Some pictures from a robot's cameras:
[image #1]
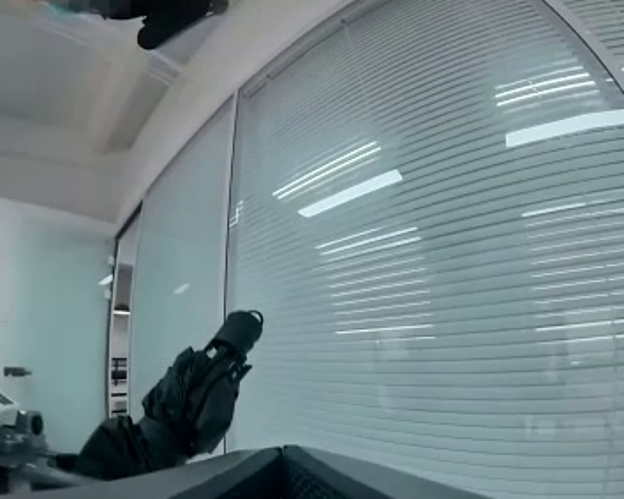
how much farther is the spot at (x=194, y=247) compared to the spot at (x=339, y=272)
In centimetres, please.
The range offset of the spot at (x=194, y=247) beyond the spot at (x=339, y=272) is 55.9 centimetres.

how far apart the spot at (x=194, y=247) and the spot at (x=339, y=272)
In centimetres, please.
From the spot at (x=194, y=247) to the spot at (x=339, y=272) it is 86.3 centimetres.

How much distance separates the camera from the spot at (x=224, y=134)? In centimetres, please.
The spot at (x=224, y=134) sits 140.5 centimetres from the camera.

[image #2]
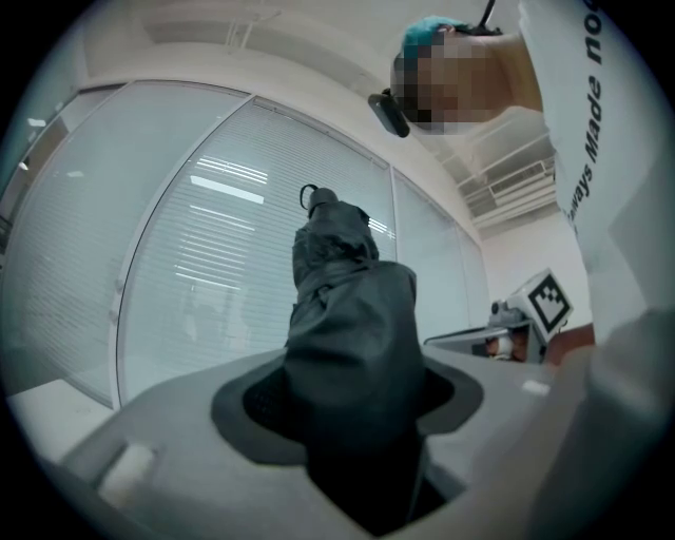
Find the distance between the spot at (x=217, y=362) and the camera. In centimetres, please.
Measured from the camera, the spot at (x=217, y=362) is 43.2 centimetres away.

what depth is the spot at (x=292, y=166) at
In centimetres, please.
The distance between the lens and the spot at (x=292, y=166) is 78.7 centimetres.

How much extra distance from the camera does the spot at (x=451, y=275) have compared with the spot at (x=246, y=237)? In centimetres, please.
The camera's distance to the spot at (x=451, y=275) is greater than its distance to the spot at (x=246, y=237) by 89.2 centimetres.

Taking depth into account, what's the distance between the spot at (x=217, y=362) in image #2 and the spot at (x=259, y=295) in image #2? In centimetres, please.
The spot at (x=217, y=362) in image #2 and the spot at (x=259, y=295) in image #2 sit about 29.5 centimetres from each other.

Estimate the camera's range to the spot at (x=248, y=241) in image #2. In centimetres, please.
The camera sees the spot at (x=248, y=241) in image #2 at a depth of 59.2 centimetres.

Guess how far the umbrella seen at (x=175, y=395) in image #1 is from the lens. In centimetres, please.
By my estimate, the umbrella seen at (x=175, y=395) in image #1 is 19.3 centimetres from the camera.

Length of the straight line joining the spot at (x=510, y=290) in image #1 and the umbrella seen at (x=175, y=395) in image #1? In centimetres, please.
Taking depth into account, the spot at (x=510, y=290) in image #1 and the umbrella seen at (x=175, y=395) in image #1 are 58.0 centimetres apart.

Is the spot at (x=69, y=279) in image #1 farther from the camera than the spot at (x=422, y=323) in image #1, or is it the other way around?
For the spot at (x=69, y=279) in image #1 versus the spot at (x=422, y=323) in image #1, the deeper object is the spot at (x=69, y=279) in image #1.

